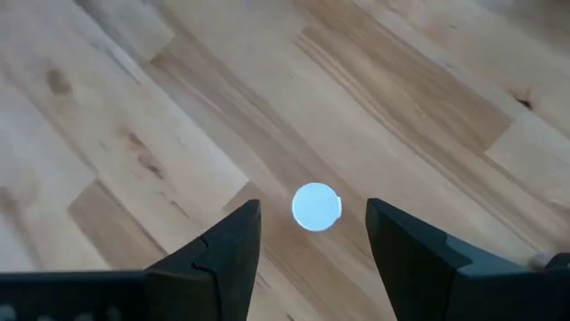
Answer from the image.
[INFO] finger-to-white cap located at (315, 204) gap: 1.8 inches
